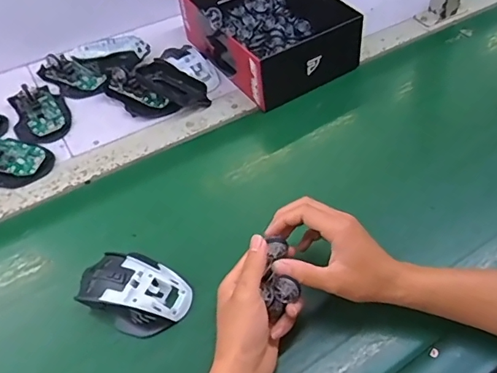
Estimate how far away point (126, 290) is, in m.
0.458
